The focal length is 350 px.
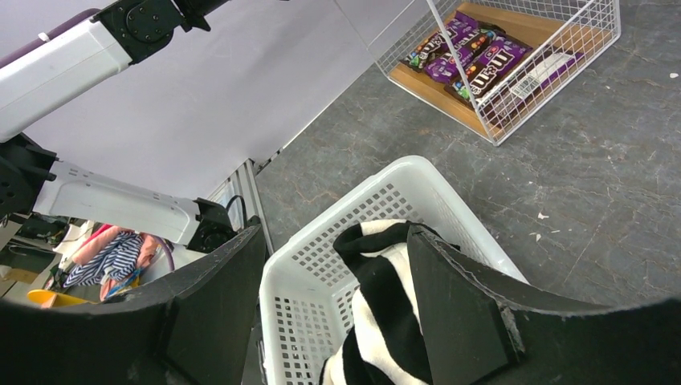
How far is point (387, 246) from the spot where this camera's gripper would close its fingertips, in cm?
23.2

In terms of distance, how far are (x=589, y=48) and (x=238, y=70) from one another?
616 millimetres

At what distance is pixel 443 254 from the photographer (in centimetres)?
10.5

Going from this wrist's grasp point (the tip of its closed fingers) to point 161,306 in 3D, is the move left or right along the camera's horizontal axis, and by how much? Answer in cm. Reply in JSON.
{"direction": "left", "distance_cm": 3.2}

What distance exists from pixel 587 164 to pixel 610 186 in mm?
35

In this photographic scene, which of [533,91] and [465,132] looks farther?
[465,132]

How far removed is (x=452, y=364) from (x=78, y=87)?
45.1 cm

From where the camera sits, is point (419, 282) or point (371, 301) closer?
point (419, 282)

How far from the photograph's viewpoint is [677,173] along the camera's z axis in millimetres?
325

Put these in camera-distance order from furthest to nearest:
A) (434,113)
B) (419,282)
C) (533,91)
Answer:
(434,113)
(533,91)
(419,282)

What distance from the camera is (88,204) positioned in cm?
44.3

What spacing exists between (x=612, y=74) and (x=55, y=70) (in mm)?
624

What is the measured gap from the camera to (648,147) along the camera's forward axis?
350mm

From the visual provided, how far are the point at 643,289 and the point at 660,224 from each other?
0.064 m

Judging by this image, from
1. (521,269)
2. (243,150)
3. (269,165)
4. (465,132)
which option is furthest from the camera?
(243,150)

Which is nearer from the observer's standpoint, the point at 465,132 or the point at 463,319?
the point at 463,319

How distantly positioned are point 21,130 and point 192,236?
0.236 m

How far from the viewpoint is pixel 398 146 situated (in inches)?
22.48

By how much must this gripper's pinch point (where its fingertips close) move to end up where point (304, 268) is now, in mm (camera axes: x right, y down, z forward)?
(-44, 83, 315)

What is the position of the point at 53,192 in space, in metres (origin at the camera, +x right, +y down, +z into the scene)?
(-0.346, -0.001, 0.417)

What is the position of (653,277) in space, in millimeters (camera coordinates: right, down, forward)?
(273, 73, 298)

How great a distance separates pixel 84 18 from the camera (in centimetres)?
36.3

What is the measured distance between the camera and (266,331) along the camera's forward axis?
394 mm

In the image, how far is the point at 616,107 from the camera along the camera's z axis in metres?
0.388

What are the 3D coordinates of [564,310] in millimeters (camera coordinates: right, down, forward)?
(39, 20, 59)

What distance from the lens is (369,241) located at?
383 mm

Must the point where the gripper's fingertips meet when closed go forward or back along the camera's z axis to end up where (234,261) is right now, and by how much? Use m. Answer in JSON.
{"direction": "back", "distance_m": 0.044}
